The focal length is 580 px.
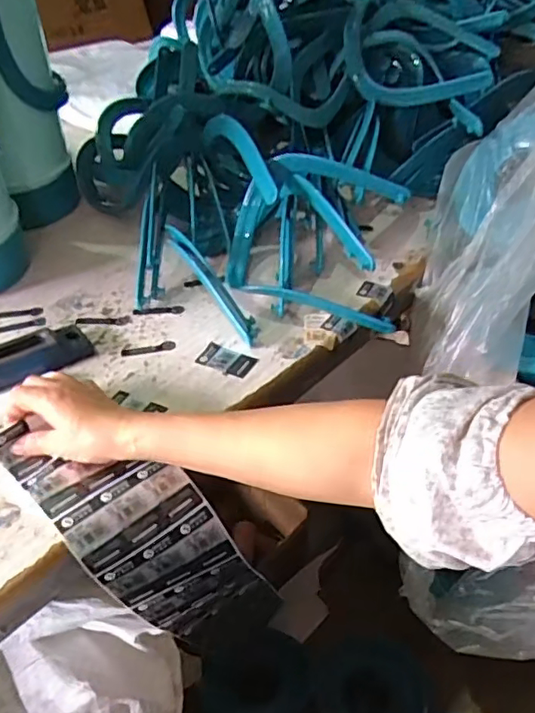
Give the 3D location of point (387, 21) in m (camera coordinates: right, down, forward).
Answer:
(0.169, -0.458, 0.871)

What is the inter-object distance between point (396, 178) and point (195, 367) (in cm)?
43.5

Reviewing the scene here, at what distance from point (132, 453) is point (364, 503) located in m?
0.178

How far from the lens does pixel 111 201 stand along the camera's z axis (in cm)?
82.2

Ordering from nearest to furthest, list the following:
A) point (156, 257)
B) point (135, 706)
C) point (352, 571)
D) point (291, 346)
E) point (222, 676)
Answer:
point (135, 706)
point (291, 346)
point (156, 257)
point (222, 676)
point (352, 571)

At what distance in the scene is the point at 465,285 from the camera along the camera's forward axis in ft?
2.193

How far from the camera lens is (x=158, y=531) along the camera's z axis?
0.434 m

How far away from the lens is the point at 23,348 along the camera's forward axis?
558mm

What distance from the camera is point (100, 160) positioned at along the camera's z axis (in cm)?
84.9

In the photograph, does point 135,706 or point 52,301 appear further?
point 52,301

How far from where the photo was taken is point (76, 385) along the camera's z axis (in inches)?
19.31

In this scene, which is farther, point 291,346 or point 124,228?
point 124,228

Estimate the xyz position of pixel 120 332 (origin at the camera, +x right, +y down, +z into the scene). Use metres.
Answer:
(-0.153, -0.021, 0.616)

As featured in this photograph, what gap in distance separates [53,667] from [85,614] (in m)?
0.050

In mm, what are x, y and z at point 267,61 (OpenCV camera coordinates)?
(2, -423, 911)

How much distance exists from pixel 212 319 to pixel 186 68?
1.789ft

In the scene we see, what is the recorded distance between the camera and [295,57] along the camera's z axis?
0.797 metres

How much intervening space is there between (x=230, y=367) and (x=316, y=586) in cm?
54.0

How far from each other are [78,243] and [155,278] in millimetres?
164

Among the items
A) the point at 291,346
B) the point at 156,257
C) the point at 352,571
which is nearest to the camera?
the point at 291,346

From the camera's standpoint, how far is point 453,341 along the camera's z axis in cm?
63.8

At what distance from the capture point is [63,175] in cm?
78.6
